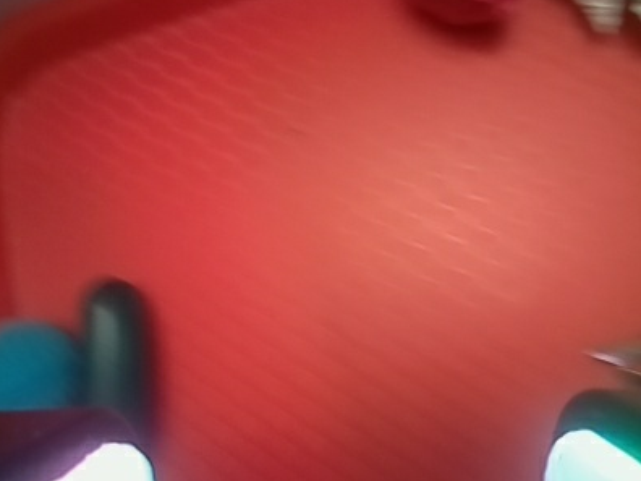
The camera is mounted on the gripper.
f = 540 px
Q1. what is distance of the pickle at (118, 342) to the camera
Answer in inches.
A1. Approximately 7.5in.

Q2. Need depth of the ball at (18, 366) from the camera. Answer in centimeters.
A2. The ball at (18, 366) sits about 18.2cm away.

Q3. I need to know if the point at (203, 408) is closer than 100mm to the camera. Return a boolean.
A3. false

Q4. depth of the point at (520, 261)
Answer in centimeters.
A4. 18.7cm.

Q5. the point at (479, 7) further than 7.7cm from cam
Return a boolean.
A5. true

